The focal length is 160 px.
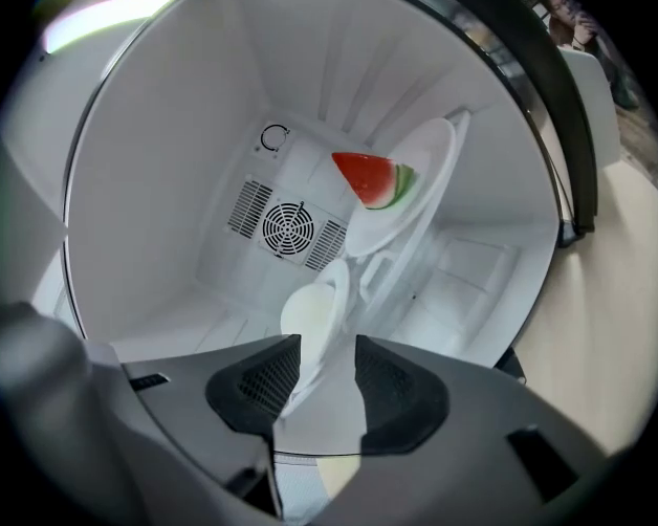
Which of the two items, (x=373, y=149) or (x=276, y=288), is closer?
(x=373, y=149)

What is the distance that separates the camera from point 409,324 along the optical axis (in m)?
0.255

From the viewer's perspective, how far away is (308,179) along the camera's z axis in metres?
0.231

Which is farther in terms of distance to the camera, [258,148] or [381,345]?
[258,148]

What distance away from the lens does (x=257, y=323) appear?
0.873ft

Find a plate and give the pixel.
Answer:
[341,279]

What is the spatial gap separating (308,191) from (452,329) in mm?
295

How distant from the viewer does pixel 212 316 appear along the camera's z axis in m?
0.220

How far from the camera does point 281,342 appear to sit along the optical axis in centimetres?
8.6

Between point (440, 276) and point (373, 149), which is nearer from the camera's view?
point (373, 149)

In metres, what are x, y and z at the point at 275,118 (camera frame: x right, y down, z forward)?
(-0.086, -0.230, 0.192)

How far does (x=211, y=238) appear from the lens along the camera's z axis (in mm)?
235

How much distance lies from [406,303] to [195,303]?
1.254 feet

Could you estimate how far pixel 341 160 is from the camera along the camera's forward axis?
5.00 inches

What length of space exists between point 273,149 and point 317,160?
73mm

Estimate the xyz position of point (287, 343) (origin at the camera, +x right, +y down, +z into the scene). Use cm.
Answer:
(-2.4, 4.8, 8.7)

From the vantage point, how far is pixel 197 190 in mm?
168

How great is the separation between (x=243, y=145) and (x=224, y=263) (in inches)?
7.95
